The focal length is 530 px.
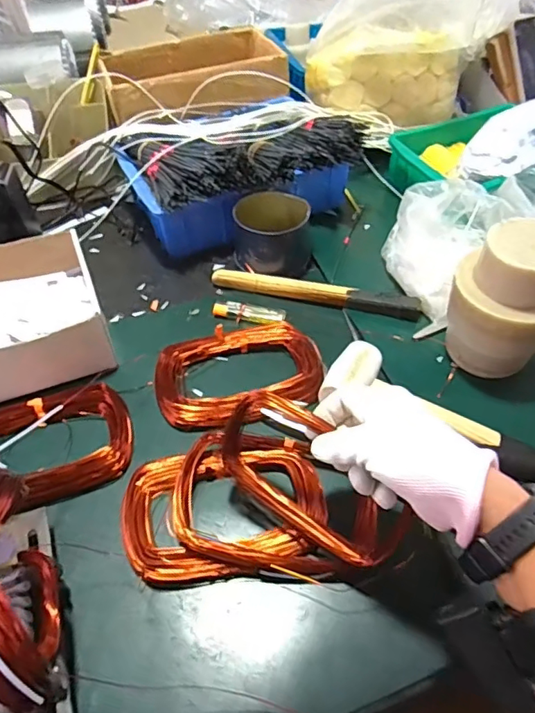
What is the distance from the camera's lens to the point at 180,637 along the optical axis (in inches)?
16.56

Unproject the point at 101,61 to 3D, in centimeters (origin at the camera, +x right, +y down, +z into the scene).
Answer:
(-26.1, -46.4, 82.7)

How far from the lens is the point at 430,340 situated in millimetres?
615

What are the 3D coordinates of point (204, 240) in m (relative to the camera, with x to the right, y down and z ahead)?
(-0.087, -0.159, 0.720)

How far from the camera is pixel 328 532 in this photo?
1.409 feet

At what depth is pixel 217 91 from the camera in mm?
811

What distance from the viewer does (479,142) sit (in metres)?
0.752

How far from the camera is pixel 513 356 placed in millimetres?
548

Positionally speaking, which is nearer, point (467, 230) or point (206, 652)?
point (206, 652)

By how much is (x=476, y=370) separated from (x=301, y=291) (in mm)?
223

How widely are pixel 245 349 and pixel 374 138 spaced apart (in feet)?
1.476

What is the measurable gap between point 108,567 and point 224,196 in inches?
18.14

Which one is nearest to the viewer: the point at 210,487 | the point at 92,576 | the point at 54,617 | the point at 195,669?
the point at 54,617

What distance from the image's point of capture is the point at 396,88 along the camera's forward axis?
32.95 inches

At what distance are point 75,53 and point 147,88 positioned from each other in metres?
0.275

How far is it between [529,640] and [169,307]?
0.510 m

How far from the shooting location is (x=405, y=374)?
58.0cm

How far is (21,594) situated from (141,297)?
394mm

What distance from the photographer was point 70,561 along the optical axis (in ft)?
1.507

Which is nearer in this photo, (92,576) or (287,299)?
(92,576)

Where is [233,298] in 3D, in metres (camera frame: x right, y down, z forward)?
(-0.042, -0.073, 0.661)

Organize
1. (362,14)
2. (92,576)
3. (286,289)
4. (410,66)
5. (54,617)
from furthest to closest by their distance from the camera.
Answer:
(410,66), (362,14), (286,289), (92,576), (54,617)

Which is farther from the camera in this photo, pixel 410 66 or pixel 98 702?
pixel 410 66
